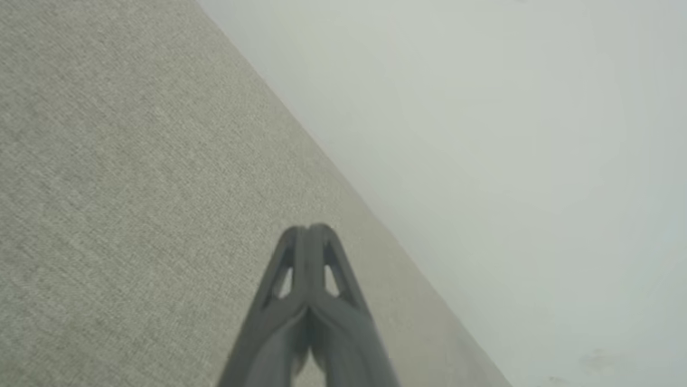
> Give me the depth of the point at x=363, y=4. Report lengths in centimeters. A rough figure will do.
The point at x=363, y=4 sits about 56 cm away.
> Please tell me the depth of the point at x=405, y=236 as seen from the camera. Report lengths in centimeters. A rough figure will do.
It's 74 cm away.
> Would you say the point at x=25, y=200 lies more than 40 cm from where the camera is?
No.
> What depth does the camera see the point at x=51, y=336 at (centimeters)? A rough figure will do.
Depth: 16 cm.
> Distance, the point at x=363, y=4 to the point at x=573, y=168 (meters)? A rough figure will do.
Approximately 0.38 m.
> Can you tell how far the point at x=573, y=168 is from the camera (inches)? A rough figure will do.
That's 26 in.
